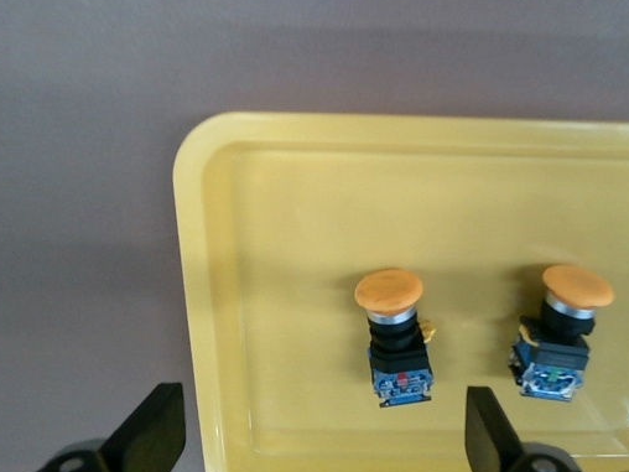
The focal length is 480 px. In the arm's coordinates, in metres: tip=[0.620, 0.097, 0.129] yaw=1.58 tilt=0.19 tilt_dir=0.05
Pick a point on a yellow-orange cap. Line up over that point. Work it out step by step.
Yellow-orange cap: pixel (385, 292)
Going straight down, the gripper lands at: (340, 256)
Gap right in the image: about 0.026 m
Gap up in the image: about -0.013 m
Image right, in the arm's axes = (cos(yaw), sin(yaw)) = (cos(1.58), sin(1.58)) = (-0.009, 1.000)
Image up, in the arm's axes = (-sin(yaw), cos(yaw)) = (-1.000, -0.009)
Move = gap right * image right + gap up * image up = 0.026 * (-0.009, 1.000) + (-0.013) * (-1.000, -0.009) = (0.013, 0.026) m
Target = tip + move = (0.620, 0.097) + (0.013, 0.026) = (0.633, 0.123) m
Length of the move = sqrt(0.013^2 + 0.026^2) = 0.029 m
Already lined up (within 0.02 m)? 0.029 >= 0.02, so no
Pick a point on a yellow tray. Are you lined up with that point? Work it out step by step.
Yellow tray: pixel (297, 203)
Going straight down, the gripper lands at: (340, 256)
Gap right in the image: about -0.024 m
Gap up in the image: about 0.034 m
Image right, in the arm's axes = (cos(yaw), sin(yaw)) = (cos(1.58), sin(1.58)) = (-0.009, 1.000)
Image up, in the arm's axes = (-sin(yaw), cos(yaw)) = (-1.000, -0.009)
Move = gap right * image right + gap up * image up = -0.024 * (-0.009, 1.000) + 0.034 * (-1.000, -0.009) = (-0.034, -0.024) m
Target = tip + move = (0.620, 0.097) + (-0.034, -0.024) = (0.586, 0.073) m
Length of the move = sqrt((-0.034)^2 + (-0.024)^2) = 0.042 m
Lined up (within 0.02 m)? 0.042 >= 0.02, so no
